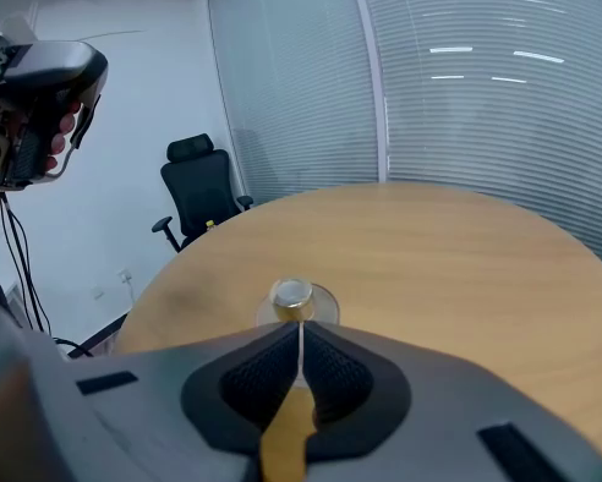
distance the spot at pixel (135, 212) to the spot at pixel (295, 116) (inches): 51
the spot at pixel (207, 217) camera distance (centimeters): 133
